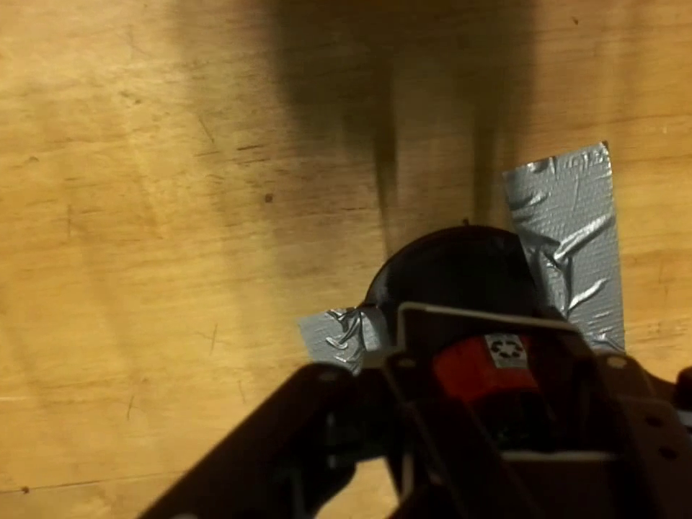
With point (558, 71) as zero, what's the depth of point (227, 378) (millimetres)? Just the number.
74
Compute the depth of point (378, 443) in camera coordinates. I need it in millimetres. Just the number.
120
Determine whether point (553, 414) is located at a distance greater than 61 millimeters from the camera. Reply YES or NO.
YES
